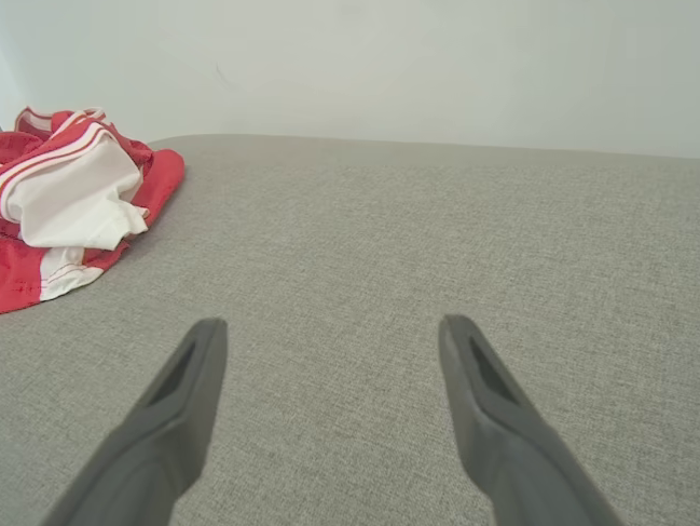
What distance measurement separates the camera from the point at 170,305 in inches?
12.02

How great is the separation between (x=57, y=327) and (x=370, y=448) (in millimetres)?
221

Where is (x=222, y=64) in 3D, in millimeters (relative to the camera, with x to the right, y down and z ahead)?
(-174, -273, 760)

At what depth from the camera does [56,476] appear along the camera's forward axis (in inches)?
9.01

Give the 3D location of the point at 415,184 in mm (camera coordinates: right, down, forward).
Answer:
(46, -55, 376)

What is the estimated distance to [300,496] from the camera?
0.628 feet

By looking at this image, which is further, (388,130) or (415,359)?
(388,130)

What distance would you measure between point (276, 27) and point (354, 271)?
1.632ft

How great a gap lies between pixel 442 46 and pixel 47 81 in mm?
765

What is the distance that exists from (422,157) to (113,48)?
2.157 ft

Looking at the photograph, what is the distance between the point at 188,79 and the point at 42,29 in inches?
12.72

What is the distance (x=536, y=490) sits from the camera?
0.070 m

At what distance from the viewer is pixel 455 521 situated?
0.171 meters

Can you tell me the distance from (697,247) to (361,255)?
0.170m

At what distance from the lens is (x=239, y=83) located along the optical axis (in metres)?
0.762

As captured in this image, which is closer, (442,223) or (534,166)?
(442,223)

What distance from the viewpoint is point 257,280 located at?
306mm

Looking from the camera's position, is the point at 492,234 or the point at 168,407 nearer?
the point at 168,407

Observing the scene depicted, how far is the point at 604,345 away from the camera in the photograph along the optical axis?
0.708ft

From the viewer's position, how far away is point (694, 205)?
0.957 feet

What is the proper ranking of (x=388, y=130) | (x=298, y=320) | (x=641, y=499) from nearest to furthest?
(x=641, y=499), (x=298, y=320), (x=388, y=130)

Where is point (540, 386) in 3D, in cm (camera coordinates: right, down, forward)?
(7.6, 4.9, 20.6)

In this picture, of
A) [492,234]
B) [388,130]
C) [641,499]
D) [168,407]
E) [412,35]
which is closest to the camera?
[168,407]
